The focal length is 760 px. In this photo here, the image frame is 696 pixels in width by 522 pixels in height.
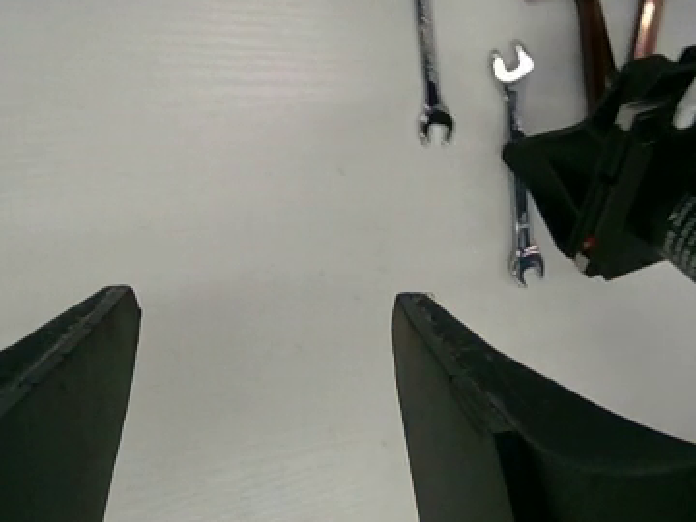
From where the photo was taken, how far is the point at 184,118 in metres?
0.329

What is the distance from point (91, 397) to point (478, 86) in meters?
0.320

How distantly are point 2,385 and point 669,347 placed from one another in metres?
0.495

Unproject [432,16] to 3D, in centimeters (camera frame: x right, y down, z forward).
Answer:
(4.2, -12.3, 37.6)

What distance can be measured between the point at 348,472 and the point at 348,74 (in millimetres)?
212

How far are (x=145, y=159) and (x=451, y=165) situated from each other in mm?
162

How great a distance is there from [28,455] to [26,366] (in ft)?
0.043

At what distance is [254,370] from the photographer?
1.232 feet

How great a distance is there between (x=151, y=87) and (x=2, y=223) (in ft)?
0.278

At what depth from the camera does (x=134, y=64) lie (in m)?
0.314

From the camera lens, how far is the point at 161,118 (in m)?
0.325

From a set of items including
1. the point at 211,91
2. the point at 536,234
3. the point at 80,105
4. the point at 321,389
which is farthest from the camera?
the point at 536,234

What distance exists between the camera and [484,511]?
8.8 cm

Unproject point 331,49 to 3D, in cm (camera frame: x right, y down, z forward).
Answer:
(-0.8, -10.1, 35.5)

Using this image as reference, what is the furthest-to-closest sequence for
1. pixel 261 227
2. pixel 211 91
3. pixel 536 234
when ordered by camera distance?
pixel 536 234, pixel 261 227, pixel 211 91

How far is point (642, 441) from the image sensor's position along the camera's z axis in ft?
0.254

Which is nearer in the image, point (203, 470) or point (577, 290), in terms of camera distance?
point (203, 470)

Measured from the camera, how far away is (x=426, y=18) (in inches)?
14.68

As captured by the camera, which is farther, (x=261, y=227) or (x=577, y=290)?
(x=577, y=290)

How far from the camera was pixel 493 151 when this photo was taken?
0.412m

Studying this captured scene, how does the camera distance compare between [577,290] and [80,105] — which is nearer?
[80,105]

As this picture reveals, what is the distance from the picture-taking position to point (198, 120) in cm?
33.2

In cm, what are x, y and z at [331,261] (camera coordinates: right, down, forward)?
(-0.9, 0.0, 38.1)
